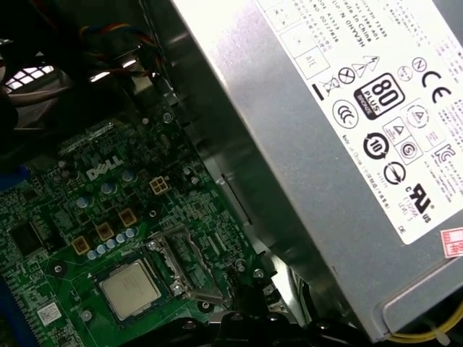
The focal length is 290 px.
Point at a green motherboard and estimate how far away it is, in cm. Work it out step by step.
Pixel: (123, 238)
Edges: (13, 297), (216, 187)
Size in pixels = sqrt((216 - 13)^2 + (297 - 187)^2) = 231 px
Actual size ≈ 15.9 cm
Distance from the camera = focal length * actual size / size in pixels = 290 * 15.9 / 231 = 20.0 cm
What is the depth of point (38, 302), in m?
0.20
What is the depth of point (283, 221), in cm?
9.2
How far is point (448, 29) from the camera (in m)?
0.07
